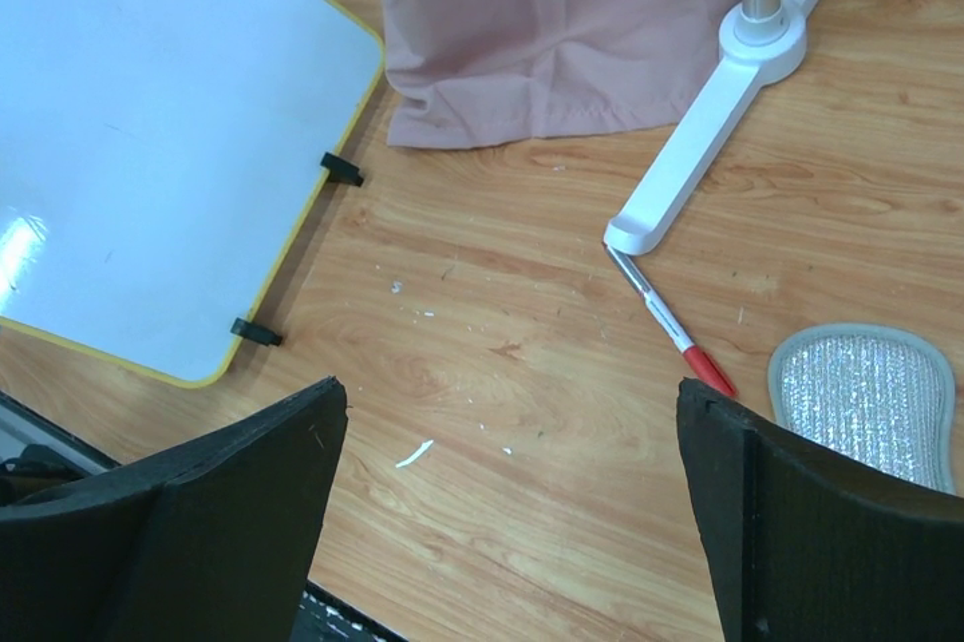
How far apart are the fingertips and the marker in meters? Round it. 0.24
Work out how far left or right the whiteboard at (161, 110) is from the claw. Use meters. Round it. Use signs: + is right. -0.28
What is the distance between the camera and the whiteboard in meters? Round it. 0.43
